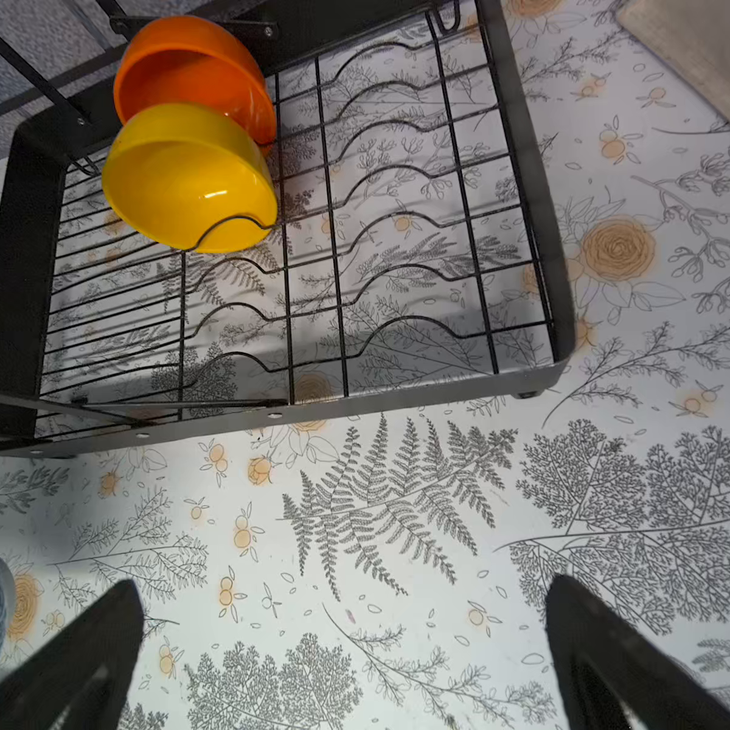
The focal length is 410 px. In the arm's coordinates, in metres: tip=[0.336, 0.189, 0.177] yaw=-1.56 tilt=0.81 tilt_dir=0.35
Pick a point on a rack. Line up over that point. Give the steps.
Rack: at (1, 285)
Going straight down, the gripper lands at: (435, 539)
Offset right in the picture ≈ -0.331 m
Offset up in the picture ≈ 0.177 m
Picture right, in the arm's axes = (cos(yaw), sin(yaw)) = (cos(-1.56), sin(-1.56)) = (0.011, -1.000)
Picture up, in the arm's axes = (-sin(yaw), cos(yaw)) = (1.000, 0.011)
Move = offset right × picture right + offset up × picture up = -0.331 × (0.011, -1.000) + 0.177 × (1.000, 0.011) = (0.173, 0.333) m
Target = tip + move = (0.336, 0.189) + (0.173, 0.333) = (0.509, 0.522) m
Distance to move = √(0.173² + 0.333²) = 0.375 m
Lined up already (within 0.02 m)? 0.375 ≥ 0.02, so no
